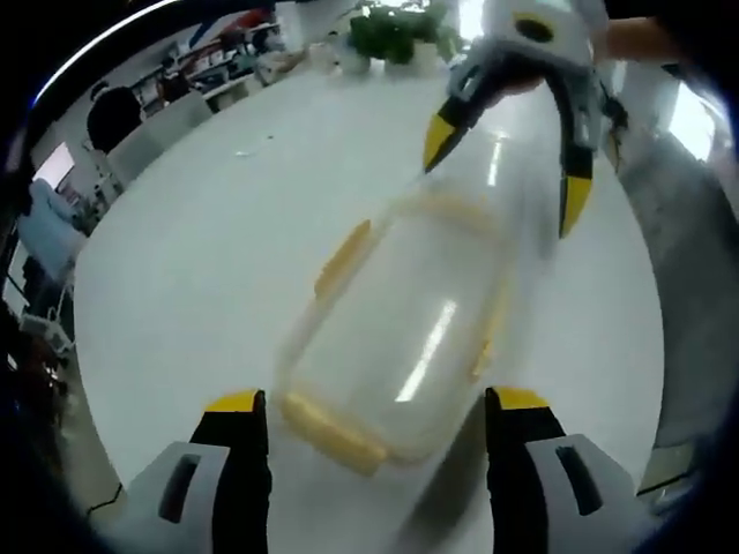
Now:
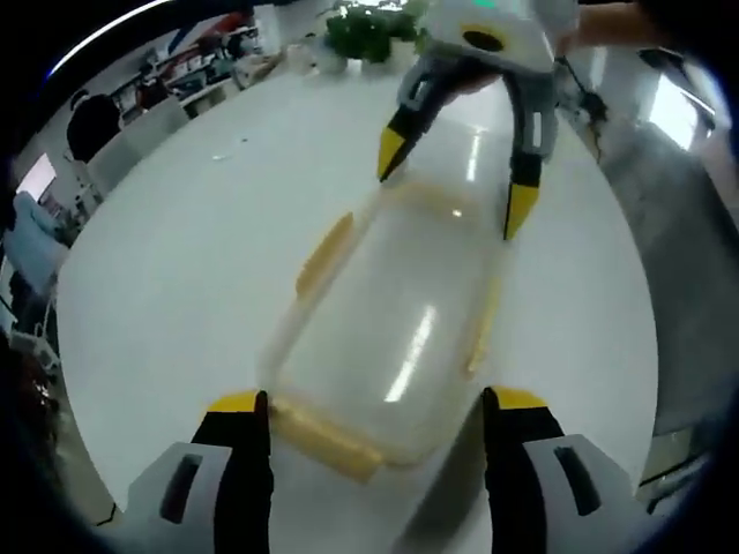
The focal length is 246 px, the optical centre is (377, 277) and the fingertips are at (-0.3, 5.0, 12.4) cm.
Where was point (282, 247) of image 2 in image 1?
[302, 248]
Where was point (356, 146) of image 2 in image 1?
[379, 148]
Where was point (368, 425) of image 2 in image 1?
[376, 421]
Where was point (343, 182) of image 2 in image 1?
[365, 186]
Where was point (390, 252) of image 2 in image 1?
[406, 256]
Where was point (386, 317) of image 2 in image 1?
[401, 319]
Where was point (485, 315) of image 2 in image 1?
[492, 320]
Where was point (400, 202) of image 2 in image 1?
[419, 208]
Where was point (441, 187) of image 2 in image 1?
[460, 193]
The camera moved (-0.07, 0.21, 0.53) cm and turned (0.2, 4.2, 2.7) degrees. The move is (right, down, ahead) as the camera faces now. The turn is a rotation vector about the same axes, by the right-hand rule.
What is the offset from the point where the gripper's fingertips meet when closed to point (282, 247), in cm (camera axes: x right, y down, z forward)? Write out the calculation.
Match in image 1: (302, 248)
Lens distortion: small
Without the rotation = (302, 248) rotated by (-0.2, -4.2, -2.7) degrees = (281, 252)
Shift in y = 252 - 247 = 5 px, too small to triangulate
Depth by eye ≈ 17.6 cm
Right of the camera ≈ -7.2 cm
Down from the camera ≈ -2.3 cm
Offset = (right, down, depth) - fingertips = (-7.2, -2.3, 17.6) - (-0.3, 5.0, 12.4) = (-6.9, -7.3, 5.2) cm
Is that point where the fingertips would close? no
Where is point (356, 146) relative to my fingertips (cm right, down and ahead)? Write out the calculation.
Match in image 1: (379, 148)
Lens distortion: small
Without the rotation = (379, 148) rotated by (-0.2, -4.2, -2.7) degrees = (355, 149)
Shift in y = 149 - 146 = 3 px, too small to triangulate
Depth by eye ≈ 25.8 cm
Right of the camera ≈ -2.5 cm
Down from the camera ≈ -15.4 cm
Offset = (right, down, depth) - fingertips = (-2.5, -15.4, 25.8) - (-0.3, 5.0, 12.4) = (-2.2, -20.4, 13.4) cm
Is that point where the fingertips would close? no
